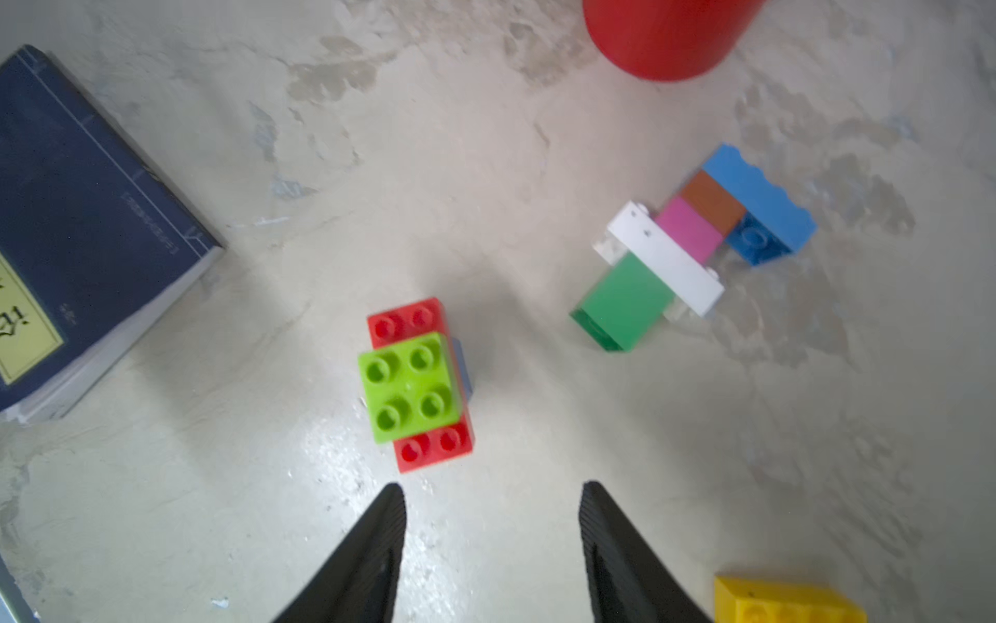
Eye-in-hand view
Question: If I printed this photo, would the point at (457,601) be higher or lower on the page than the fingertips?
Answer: lower

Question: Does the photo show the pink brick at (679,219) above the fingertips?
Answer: yes

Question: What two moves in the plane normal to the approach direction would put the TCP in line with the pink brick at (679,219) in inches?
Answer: right: 3.8 inches, up: 1.8 inches

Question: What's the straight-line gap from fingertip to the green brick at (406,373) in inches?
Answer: about 2.2 inches

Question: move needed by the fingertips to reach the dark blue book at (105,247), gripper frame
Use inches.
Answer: left: 9.0 inches, up: 1.0 inches, forward: 5.3 inches

